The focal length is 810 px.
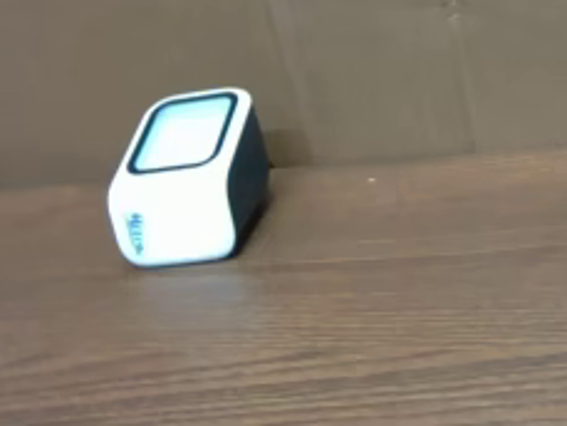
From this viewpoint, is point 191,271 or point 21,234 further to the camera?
point 21,234

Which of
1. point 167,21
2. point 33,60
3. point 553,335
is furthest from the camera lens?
point 33,60

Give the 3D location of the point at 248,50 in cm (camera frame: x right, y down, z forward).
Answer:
(-2.6, -13.5, 69.0)

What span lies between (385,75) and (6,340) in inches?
12.94

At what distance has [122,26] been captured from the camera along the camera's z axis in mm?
732

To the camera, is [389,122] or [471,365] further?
[389,122]

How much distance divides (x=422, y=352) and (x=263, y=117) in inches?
13.41

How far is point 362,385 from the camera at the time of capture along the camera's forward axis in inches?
16.49

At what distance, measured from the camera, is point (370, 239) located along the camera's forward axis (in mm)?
561

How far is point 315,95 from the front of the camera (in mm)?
684

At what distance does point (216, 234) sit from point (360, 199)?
4.43 inches

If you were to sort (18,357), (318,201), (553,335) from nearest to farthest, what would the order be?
(553,335), (18,357), (318,201)

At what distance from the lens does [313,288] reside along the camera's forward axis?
52.0cm

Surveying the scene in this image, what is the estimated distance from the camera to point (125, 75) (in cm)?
75.6

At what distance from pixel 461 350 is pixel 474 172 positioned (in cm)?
22.5

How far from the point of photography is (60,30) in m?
0.763

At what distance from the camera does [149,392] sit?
18.59 inches

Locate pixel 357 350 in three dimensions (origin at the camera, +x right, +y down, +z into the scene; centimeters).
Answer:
(4.2, 7.6, 44.7)

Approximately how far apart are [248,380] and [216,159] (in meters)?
0.186

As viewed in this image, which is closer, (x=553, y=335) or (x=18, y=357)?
(x=553, y=335)

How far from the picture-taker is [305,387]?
43.2 cm

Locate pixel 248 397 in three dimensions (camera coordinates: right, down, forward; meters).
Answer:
(-0.016, 0.096, 0.439)

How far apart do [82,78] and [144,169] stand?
0.212 metres
